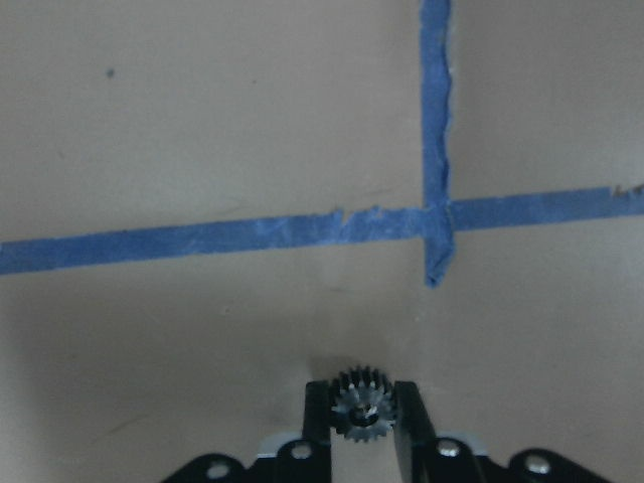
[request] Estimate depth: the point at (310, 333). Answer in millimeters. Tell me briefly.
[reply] 154mm or so.
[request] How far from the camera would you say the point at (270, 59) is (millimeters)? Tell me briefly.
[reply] It's roughly 134mm from the lens.
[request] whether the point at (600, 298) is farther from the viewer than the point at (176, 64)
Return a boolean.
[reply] true
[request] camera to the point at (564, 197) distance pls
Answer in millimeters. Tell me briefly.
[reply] Roughly 147mm.
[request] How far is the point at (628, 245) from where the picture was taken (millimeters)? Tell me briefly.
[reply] It's roughly 152mm from the lens.
